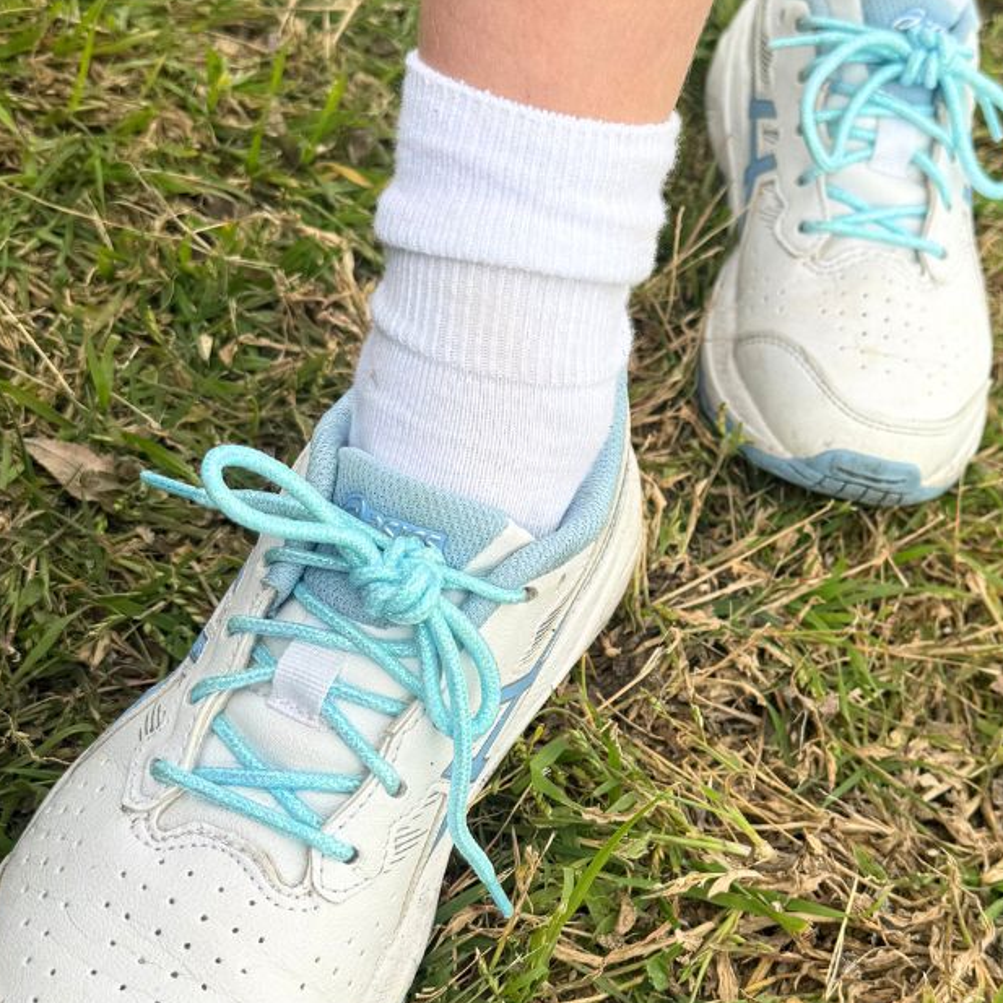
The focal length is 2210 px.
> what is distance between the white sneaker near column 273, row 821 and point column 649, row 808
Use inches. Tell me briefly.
Approximately 5.2in.
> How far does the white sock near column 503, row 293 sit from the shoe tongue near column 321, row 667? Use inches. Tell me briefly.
About 4.7in apart.
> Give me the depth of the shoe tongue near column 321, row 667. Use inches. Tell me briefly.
23.8in.
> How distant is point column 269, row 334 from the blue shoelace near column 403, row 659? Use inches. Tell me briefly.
It comes to 7.3in.
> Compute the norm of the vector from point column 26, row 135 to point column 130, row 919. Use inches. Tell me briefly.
That's roughly 11.7in.
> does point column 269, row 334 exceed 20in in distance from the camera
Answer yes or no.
yes
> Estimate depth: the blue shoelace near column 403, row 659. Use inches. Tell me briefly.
It's 23.8in away.
